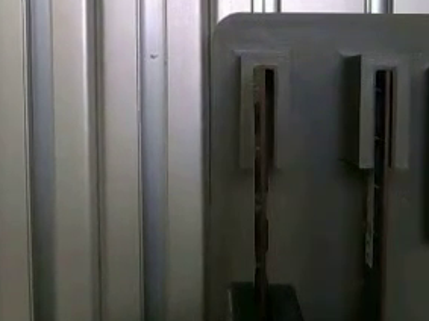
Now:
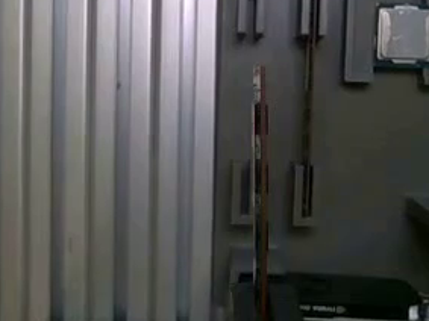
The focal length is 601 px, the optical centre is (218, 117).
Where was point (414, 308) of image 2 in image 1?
out of view
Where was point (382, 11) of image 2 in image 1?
out of view
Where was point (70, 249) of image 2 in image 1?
out of view
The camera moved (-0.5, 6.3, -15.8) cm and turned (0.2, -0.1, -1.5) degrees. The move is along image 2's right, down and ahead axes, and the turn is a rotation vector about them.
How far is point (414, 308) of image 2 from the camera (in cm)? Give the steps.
Match in image 1: out of view, so can't triangulate
Estimated depth ≈ 29.8 cm
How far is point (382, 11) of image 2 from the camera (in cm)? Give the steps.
Match in image 1: out of view, so can't triangulate
Estimated depth ≈ 34.7 cm
